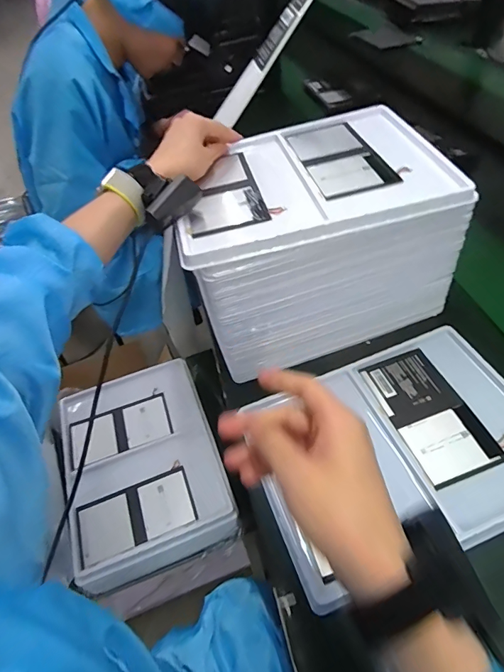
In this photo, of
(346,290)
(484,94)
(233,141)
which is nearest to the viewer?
(346,290)

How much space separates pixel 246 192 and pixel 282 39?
24.2 cm

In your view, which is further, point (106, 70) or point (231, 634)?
point (106, 70)

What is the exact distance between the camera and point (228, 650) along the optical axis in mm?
466

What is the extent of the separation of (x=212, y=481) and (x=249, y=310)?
0.302 metres

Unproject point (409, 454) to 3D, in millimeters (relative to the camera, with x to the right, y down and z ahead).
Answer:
(181, 135, 473)

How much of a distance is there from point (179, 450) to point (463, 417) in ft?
1.394

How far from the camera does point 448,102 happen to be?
4.394 feet

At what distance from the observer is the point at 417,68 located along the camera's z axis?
136.2 centimetres

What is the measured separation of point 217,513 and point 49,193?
620 mm

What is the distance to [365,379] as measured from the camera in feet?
1.786

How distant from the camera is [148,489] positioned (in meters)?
0.642

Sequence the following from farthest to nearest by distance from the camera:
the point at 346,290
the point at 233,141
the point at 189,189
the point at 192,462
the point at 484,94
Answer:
the point at 484,94, the point at 192,462, the point at 233,141, the point at 346,290, the point at 189,189

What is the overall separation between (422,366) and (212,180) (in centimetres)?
36.6

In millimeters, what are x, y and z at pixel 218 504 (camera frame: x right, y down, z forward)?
(-49, 251, 617)

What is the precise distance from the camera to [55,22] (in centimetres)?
70.7

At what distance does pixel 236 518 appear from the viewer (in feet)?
2.009

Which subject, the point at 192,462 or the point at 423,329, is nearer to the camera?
the point at 423,329

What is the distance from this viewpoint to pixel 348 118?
57.9cm

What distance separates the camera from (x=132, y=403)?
744 millimetres

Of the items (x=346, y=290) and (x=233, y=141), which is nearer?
(x=346, y=290)

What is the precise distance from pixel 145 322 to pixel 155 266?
162 mm

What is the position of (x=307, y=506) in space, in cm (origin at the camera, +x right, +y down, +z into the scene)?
(3.0, 9.2, 22.4)
